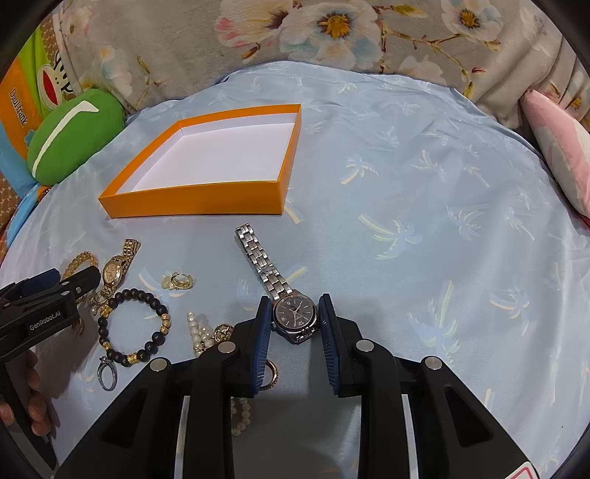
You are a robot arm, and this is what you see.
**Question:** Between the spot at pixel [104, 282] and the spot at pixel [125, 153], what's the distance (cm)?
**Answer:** 33.0 cm

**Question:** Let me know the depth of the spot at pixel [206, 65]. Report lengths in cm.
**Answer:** 38.7 cm

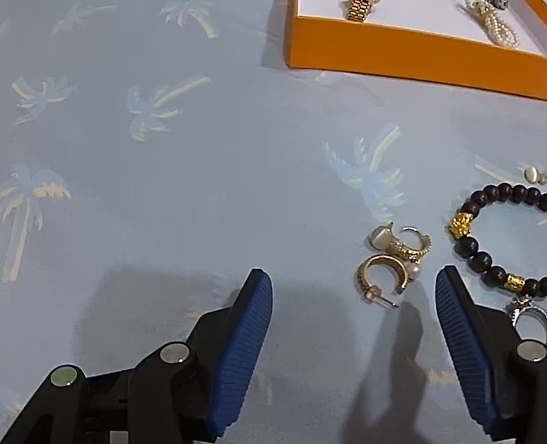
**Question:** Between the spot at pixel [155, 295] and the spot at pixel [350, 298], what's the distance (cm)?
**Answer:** 6.7 cm

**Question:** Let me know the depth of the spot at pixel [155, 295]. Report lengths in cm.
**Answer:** 13.3 cm

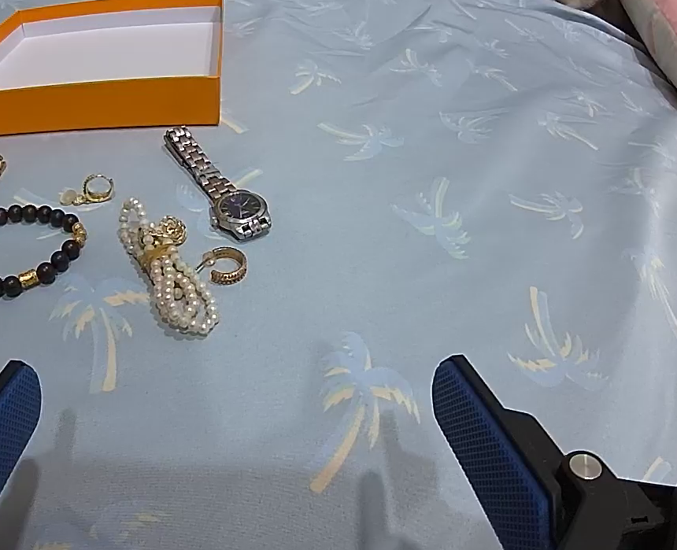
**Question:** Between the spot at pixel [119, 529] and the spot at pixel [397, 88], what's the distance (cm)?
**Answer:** 31.7 cm

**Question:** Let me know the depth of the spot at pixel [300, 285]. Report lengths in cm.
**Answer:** 19.4 cm

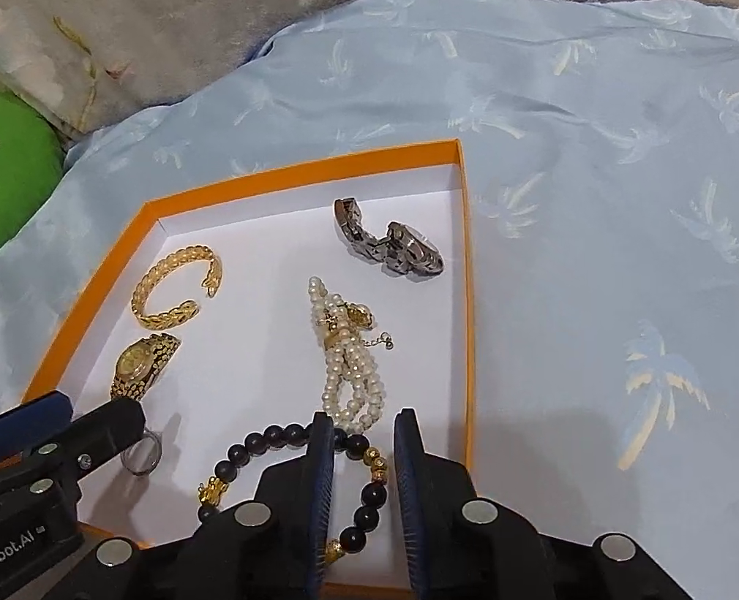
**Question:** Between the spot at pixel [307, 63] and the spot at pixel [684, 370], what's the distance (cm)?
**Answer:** 35.7 cm

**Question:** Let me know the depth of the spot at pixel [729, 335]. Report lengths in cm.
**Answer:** 13.7 cm

